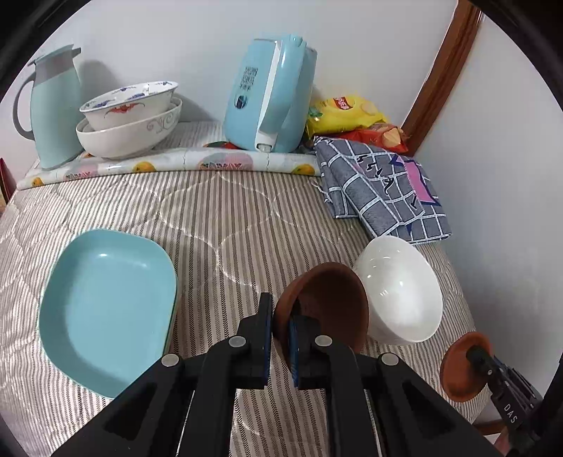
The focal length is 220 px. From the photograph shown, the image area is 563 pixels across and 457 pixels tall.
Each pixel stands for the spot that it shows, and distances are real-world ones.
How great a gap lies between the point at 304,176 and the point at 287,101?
0.138 metres

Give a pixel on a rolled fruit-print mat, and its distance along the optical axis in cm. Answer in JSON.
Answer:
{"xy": [175, 163], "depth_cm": 26.9}

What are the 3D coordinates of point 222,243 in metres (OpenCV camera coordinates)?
(-0.062, -0.001, 0.235)

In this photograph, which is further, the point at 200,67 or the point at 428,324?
the point at 200,67

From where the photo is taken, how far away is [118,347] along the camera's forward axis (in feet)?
0.445

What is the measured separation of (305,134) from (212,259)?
297 mm

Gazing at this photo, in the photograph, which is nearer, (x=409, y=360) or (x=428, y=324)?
(x=428, y=324)

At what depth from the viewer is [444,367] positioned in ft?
0.642

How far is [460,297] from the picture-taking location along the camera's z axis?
28.8cm

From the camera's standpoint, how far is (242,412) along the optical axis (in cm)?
14.2

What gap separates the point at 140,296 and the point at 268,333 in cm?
14.5

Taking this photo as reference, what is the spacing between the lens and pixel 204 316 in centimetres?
18.6

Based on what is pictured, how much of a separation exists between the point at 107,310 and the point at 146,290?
0.049 meters

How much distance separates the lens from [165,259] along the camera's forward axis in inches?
6.32

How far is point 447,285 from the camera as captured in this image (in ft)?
0.961

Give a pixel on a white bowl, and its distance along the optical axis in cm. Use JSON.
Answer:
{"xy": [401, 292], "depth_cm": 22.6}

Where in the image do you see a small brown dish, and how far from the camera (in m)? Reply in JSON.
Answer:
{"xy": [327, 302], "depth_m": 0.133}

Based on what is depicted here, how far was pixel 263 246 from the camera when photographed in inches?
9.69

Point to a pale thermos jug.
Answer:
(52,105)

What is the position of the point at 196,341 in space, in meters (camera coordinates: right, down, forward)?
(-0.073, 0.086, 0.170)

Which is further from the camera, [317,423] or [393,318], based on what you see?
[393,318]

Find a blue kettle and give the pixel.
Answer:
[270,95]

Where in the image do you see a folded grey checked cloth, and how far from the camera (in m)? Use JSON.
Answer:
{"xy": [384, 186], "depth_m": 0.319}
